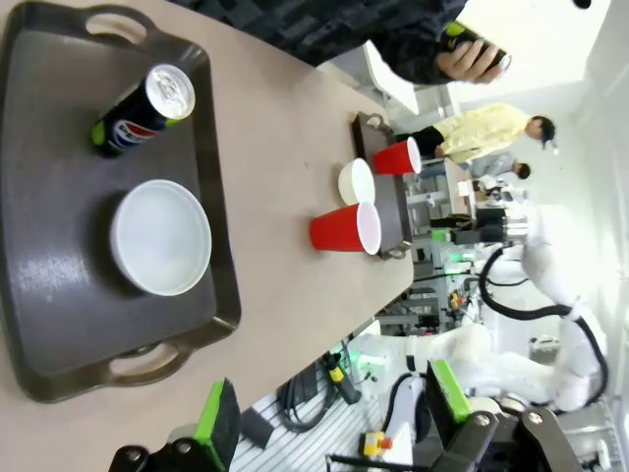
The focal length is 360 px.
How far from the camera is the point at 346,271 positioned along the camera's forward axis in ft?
2.639

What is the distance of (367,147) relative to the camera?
0.931 m

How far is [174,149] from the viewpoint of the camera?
42.5 centimetres

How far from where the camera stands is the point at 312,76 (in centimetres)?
77.1

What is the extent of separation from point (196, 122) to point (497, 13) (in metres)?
4.352

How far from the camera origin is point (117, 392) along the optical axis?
13.00 inches

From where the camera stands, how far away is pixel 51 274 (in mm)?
276

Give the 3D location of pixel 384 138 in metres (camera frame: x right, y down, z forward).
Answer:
(0.242, -0.327, 1.055)

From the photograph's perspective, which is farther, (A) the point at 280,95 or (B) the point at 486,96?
(B) the point at 486,96

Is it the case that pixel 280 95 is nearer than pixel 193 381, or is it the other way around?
pixel 193 381

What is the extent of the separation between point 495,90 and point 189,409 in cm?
468.9

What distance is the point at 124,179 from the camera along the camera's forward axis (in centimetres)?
35.8

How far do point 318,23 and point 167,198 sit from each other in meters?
0.489

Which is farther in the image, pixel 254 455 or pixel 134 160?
pixel 254 455

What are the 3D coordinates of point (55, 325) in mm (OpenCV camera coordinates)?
(-237, 78, 272)

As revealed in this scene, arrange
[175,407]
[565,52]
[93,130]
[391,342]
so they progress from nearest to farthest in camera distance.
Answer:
[93,130], [175,407], [391,342], [565,52]

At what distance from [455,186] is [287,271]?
7.275 feet

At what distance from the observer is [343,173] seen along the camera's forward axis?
0.792 m

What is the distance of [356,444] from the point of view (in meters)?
1.006

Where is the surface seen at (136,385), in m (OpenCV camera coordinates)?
(-0.178, 0.148, 0.322)

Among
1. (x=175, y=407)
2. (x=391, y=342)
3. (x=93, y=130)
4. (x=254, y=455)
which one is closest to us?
(x=93, y=130)

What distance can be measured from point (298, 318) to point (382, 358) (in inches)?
20.17

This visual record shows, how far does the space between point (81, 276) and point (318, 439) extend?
2.500 ft
